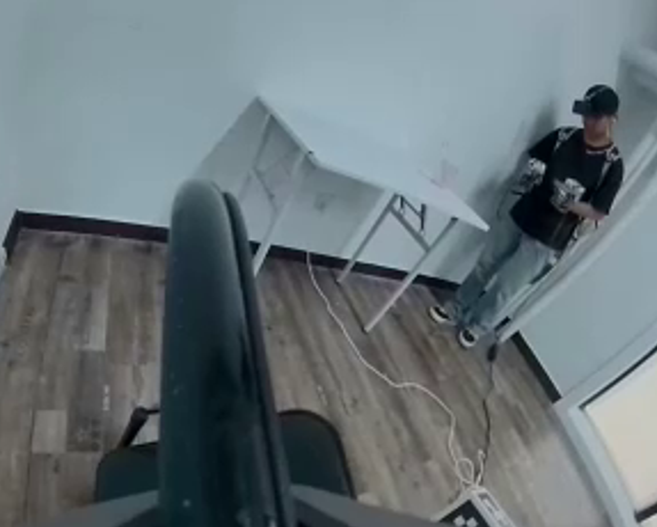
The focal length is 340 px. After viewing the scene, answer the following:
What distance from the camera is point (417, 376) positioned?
1.61m

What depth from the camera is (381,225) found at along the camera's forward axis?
1861mm

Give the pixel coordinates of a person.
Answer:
(564, 200)

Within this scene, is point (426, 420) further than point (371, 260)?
No

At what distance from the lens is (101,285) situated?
106.4 cm

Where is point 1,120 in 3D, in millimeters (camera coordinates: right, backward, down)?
(-1053, -810, -553)

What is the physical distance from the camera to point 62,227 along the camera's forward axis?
112.9cm

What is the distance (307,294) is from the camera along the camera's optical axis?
5.379 ft

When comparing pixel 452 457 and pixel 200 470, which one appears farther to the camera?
pixel 452 457

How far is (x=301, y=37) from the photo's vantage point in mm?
1098

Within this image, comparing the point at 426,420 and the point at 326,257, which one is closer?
the point at 426,420

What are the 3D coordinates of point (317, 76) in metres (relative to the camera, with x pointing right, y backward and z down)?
(-0.015, -1.207, -0.667)

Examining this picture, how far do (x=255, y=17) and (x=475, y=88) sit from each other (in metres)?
0.93

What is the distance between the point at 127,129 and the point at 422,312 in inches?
70.10

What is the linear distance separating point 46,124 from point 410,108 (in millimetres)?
1364

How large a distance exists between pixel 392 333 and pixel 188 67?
1461 millimetres

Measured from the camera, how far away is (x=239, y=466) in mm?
73

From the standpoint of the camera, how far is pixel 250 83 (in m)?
1.14
